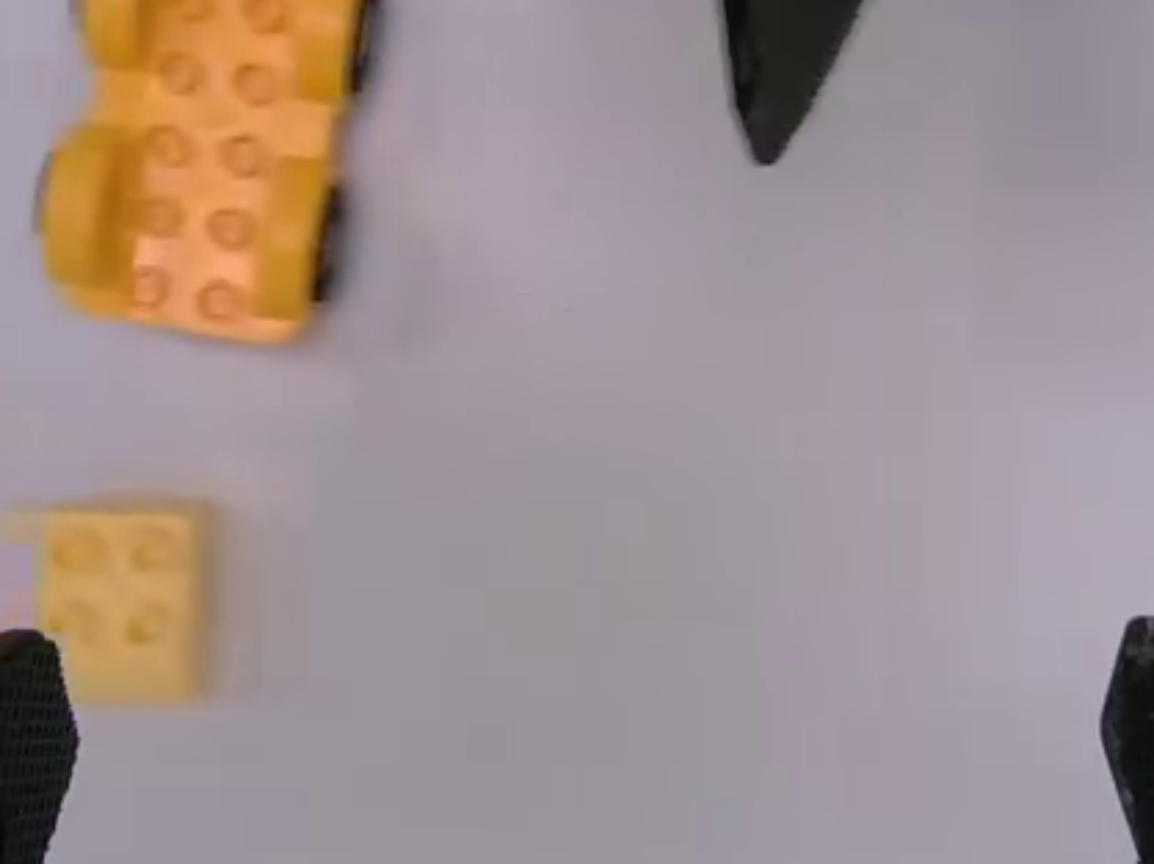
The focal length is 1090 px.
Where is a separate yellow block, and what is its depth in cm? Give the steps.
Pixel: (122, 583)
Endpoints: (120, 506), (120, 702)
Span in the image = 702 - 506 = 196 px
Physical span ≈ 4.4 cm
Distance from the camera = focal length * physical span / span in the image = 1090 * 4.4 / 196 = 24.5 cm
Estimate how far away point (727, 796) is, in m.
0.27
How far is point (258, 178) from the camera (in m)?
0.23
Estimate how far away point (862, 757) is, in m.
0.27
